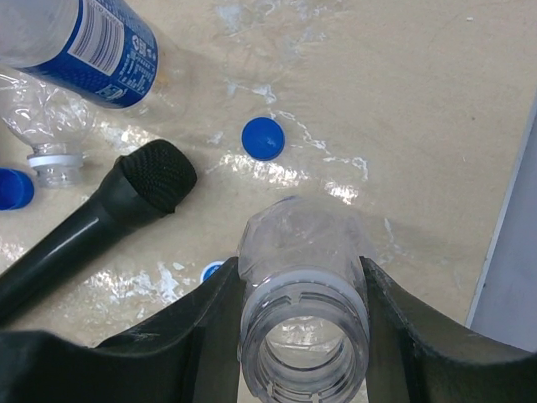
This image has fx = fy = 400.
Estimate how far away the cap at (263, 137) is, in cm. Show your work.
True size ≈ 3.0 cm
Opposite edges: (263, 117), (263, 160)
Apparent size = 160 − 117 = 43 px
Distance = focal length × true size ÷ apparent size = 400 × 3.0 ÷ 43 = 27.9 cm
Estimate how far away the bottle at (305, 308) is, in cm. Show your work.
True size ≈ 3.7 cm
Opposite edges: (244, 305), (366, 311)
Apparent size = √((366 − 244)² + (311 − 305)²) = 122 px
Distance = focal length × true size ÷ apparent size = 400 × 3.7 ÷ 122 = 12.1 cm
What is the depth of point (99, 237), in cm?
25.6
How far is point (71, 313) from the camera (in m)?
0.294
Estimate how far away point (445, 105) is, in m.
0.285
